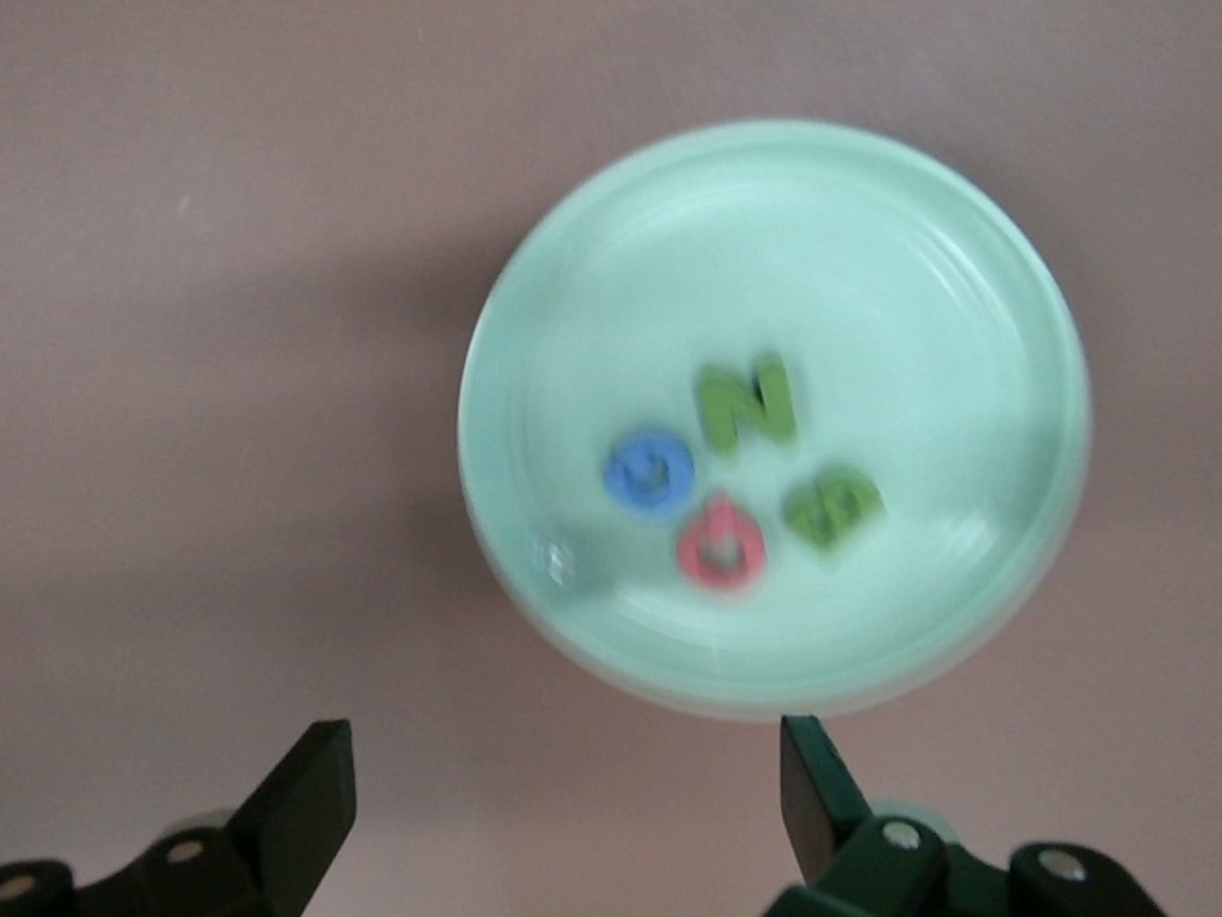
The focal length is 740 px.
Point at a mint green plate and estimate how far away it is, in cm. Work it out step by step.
Pixel: (991, 308)
Edge pixels: (486, 551), (1058, 291)
Apparent span = √((1058 − 486)² + (551 − 291)²) = 628 px
Real span ≈ 20.0 cm
Depth = focal length × real span ÷ apparent span = 740 × 20.0 ÷ 628 = 23.6 cm
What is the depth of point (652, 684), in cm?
28.1
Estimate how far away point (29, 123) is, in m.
0.254
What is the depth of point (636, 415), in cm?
26.5
